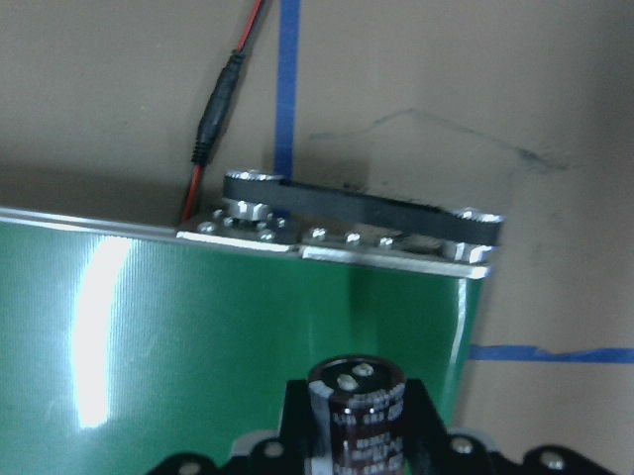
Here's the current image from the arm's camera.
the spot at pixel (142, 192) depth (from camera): 237 millimetres.
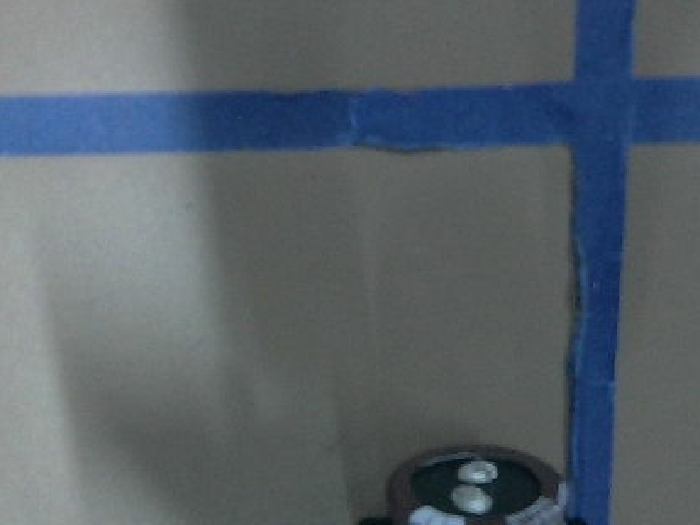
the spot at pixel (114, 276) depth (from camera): 146 millimetres.
